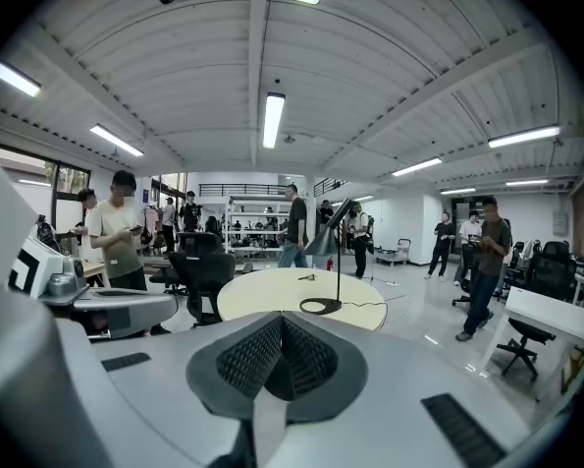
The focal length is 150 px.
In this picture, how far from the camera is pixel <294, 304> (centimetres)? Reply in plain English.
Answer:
Relative to the camera, pixel <294, 304> sits at a depth of 76.0 cm.
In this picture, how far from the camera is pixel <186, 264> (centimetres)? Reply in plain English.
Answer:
Relative to the camera, pixel <186, 264> sits at a depth of 90.7 cm.
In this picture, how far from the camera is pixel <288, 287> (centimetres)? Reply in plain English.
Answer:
Relative to the camera, pixel <288, 287> sits at a depth of 98.0 cm.
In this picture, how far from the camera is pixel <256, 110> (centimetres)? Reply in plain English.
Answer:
Relative to the camera, pixel <256, 110> sits at a depth of 163.8 cm.
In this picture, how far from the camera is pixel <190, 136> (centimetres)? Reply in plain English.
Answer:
Relative to the camera, pixel <190, 136> sits at a depth of 226.2 cm.
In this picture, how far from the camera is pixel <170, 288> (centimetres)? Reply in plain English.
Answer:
Relative to the camera, pixel <170, 288> sits at a depth of 197.9 cm.
